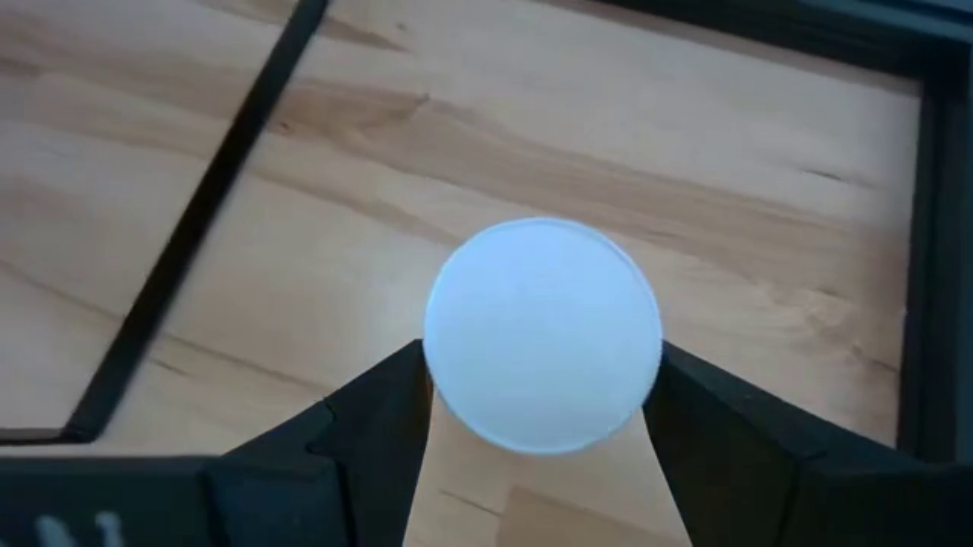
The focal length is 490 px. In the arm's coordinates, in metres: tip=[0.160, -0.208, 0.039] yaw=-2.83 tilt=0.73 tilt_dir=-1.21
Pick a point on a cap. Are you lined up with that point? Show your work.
Cap: at (455, 379)
Going straight down, the gripper lands at: (541, 359)
Gap right in the image ~ -0.016 m
Gap up in the image ~ -0.007 m
Image right, in the arm's axes = (cos(yaw), sin(yaw)) = (cos(-2.83), sin(-2.83)) = (-0.952, -0.307)
Image up, in the arm's axes = (-sin(yaw), cos(yaw)) = (0.307, -0.952)
Move = gap right * image right + gap up * image up = -0.016 * (-0.952, -0.307) + (-0.007) * (0.307, -0.952) = (0.013, 0.012) m
Target = tip + move = (0.160, -0.208) + (0.013, 0.012) = (0.173, -0.196) m
Distance to move = sqrt(0.013**2 + 0.012**2) = 0.018 m
Lined up (within 0.02 m)? 0.018 < 0.02, so yes
